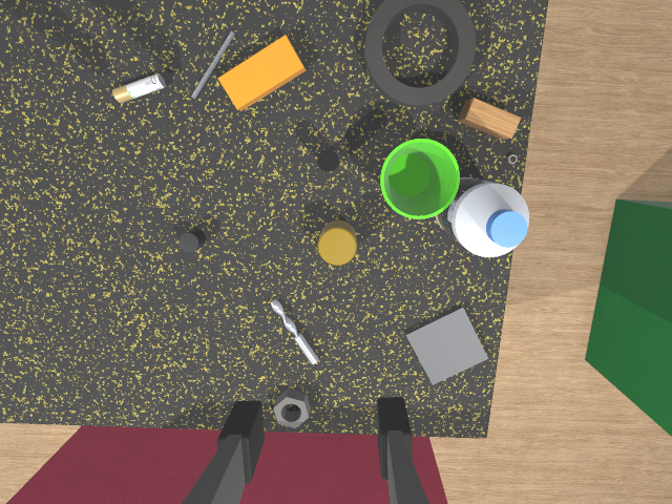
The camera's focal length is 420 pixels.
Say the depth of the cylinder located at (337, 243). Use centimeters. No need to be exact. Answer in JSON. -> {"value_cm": 43}
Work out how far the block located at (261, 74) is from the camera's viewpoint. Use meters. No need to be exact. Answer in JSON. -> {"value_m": 0.43}
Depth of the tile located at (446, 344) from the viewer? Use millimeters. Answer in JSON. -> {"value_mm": 499}
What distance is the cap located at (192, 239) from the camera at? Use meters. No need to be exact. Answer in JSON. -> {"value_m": 0.46}
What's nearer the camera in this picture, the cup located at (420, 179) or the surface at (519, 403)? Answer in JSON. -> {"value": "cup located at (420, 179)"}
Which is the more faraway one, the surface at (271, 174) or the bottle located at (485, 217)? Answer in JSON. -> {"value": "surface at (271, 174)"}
